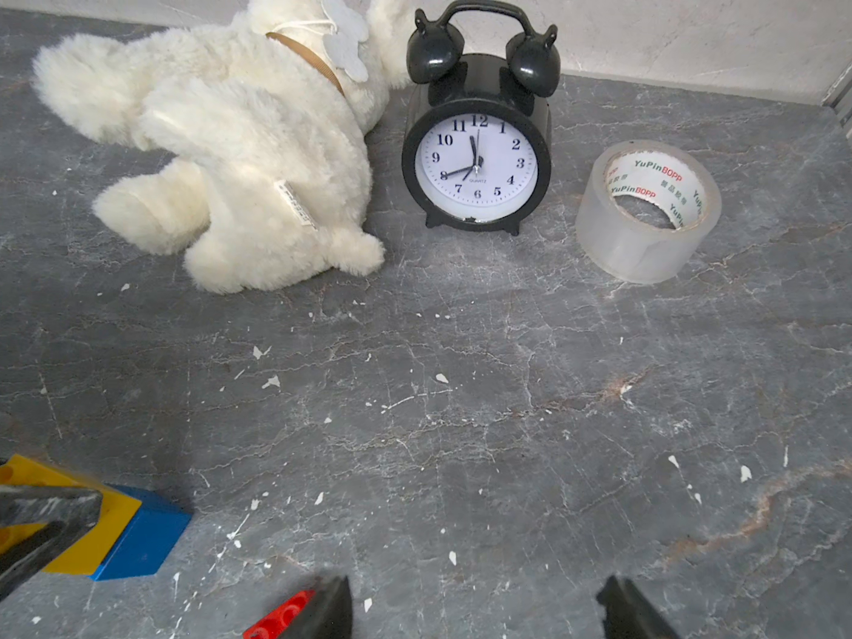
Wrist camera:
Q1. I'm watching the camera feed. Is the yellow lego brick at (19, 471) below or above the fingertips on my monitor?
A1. above

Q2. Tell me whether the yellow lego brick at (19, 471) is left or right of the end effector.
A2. left

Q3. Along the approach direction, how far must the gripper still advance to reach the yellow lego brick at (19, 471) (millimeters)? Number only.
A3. 61

